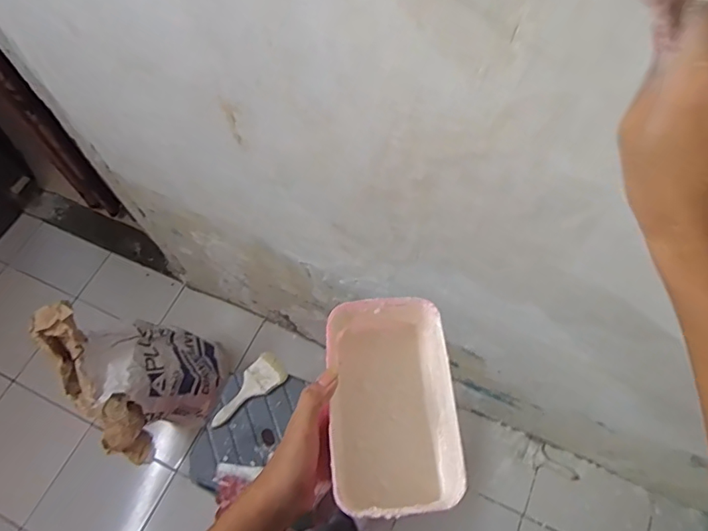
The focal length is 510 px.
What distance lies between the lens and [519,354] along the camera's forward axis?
3.208 feet

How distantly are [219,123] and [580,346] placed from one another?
0.664 meters

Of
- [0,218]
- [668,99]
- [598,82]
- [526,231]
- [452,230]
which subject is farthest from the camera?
[0,218]

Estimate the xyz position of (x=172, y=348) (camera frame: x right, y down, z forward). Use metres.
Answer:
(-0.456, 0.208, 1.283)

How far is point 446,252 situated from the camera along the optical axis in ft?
2.557

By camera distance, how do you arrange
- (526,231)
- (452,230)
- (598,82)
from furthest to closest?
(452,230) → (526,231) → (598,82)

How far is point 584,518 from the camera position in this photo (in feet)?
4.609

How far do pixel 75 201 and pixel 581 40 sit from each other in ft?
6.164

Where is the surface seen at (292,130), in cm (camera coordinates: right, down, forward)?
(-8.3, -18.1, 68.1)

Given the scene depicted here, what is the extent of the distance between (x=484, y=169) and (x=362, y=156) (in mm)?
162

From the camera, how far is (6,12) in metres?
0.759

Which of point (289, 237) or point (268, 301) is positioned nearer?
point (289, 237)

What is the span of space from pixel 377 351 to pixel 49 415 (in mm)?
1357

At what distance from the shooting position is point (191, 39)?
60.2cm

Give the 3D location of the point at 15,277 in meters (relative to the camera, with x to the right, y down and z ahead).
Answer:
(-1.124, 0.041, 1.692)

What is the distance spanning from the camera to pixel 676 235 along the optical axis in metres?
0.276

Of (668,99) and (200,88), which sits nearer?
(668,99)

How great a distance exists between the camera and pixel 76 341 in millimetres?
1068

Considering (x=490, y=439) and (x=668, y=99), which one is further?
(x=490, y=439)

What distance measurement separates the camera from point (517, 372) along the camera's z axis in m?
1.059

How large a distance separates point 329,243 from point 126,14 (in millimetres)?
460

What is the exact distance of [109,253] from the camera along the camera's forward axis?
1728mm

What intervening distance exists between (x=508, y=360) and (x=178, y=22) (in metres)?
0.827
